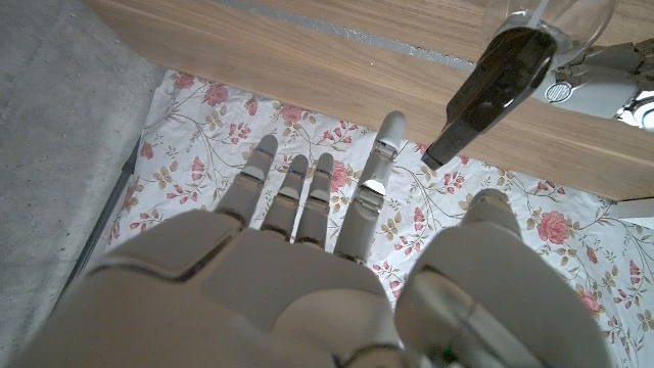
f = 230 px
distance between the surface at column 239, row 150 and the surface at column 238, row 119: 3.1 inches.
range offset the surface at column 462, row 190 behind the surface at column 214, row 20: 7.8 inches.
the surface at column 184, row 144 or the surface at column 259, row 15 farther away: The surface at column 184, row 144.
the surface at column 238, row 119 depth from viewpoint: 23.6 inches.
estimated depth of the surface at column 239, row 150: 23.3 inches.
